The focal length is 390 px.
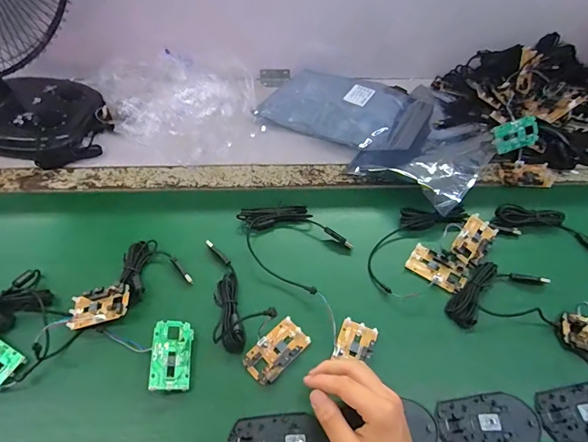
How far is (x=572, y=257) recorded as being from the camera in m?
0.57

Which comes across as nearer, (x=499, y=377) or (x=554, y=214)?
(x=499, y=377)

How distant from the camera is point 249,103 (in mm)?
724

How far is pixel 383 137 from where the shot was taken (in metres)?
0.64

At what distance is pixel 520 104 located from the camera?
28.59 inches

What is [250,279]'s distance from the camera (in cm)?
53.5

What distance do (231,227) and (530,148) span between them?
0.53 meters

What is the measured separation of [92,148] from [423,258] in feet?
1.88

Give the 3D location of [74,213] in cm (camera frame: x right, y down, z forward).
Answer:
(-33.9, -1.1, 59.9)

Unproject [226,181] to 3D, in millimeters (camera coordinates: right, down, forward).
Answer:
(-110, -65, 634)

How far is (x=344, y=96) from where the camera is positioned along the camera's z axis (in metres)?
0.69

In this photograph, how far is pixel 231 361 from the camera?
1.544 feet

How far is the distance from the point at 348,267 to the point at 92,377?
0.35m

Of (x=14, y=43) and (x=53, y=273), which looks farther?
(x=14, y=43)

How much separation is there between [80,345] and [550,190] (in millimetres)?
745

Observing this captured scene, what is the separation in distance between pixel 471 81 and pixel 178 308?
0.70m

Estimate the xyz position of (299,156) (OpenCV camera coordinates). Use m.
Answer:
(0.010, -0.117, 0.697)

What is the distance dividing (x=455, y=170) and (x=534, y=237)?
15.4 cm

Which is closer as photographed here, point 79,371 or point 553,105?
point 79,371

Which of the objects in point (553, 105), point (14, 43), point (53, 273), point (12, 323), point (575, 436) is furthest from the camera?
point (553, 105)

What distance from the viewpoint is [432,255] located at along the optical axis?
0.55 meters

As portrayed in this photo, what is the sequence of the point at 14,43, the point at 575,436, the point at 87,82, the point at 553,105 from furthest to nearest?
the point at 87,82 > the point at 553,105 > the point at 14,43 > the point at 575,436

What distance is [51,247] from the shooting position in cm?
57.2
